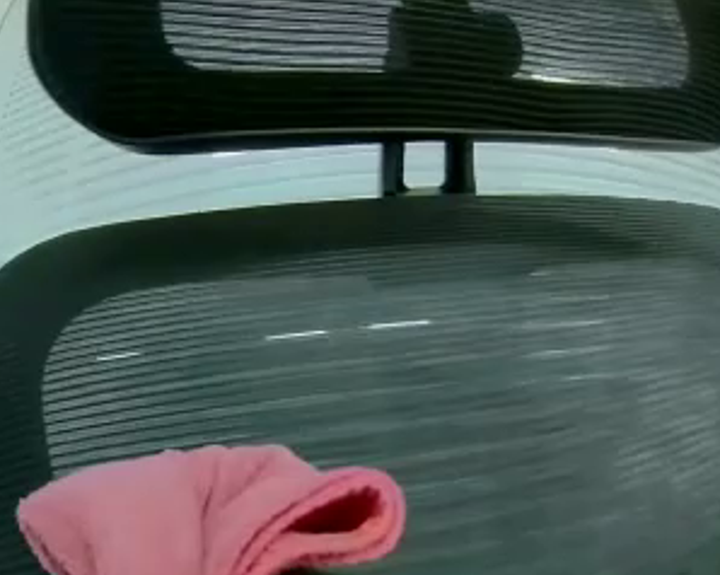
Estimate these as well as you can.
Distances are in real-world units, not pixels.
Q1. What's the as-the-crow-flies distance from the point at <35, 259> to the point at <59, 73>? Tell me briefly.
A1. About 9.8 cm, straight-line.

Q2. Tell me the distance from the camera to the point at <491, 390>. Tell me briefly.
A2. Approximately 16.8 cm.

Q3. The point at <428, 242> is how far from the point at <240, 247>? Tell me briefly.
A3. Close to 9.2 cm.

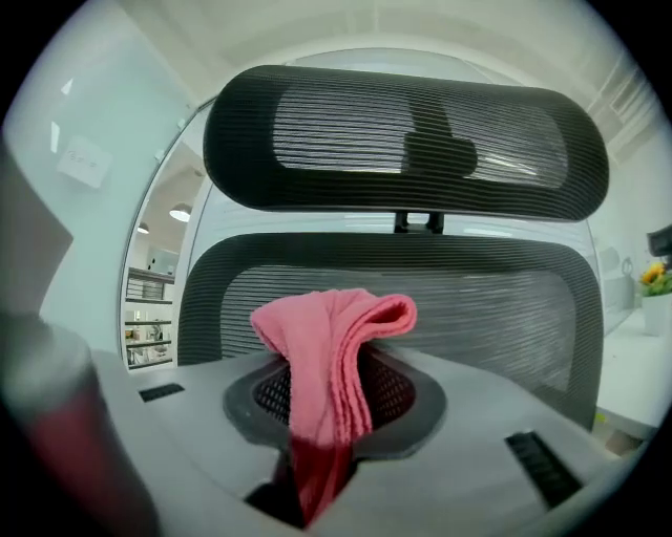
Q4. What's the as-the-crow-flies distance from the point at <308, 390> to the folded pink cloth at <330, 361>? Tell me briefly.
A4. About 1.9 cm, straight-line.

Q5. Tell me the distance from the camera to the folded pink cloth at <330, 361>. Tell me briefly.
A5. Approximately 7.6 cm.

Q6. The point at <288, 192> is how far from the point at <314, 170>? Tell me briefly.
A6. Close to 2.6 cm.

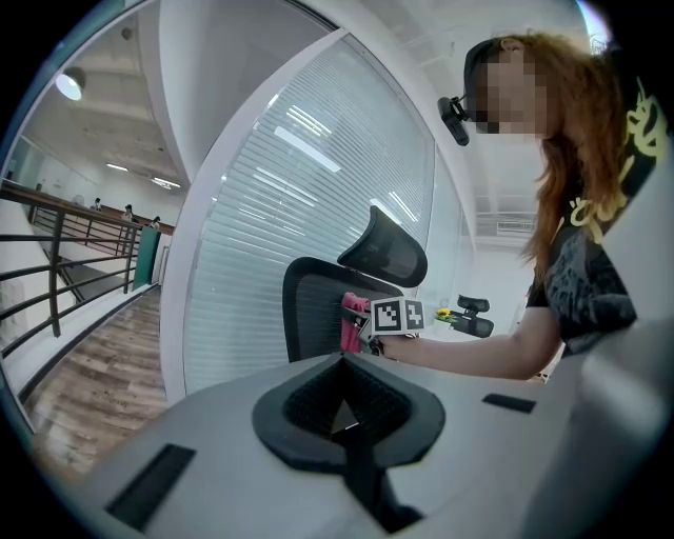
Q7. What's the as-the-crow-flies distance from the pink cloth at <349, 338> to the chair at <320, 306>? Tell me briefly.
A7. About 10.6 cm, straight-line.

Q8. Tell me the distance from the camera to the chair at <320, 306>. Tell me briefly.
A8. Approximately 39.2 cm.

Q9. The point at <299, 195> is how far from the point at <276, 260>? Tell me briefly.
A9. Close to 20.2 cm.

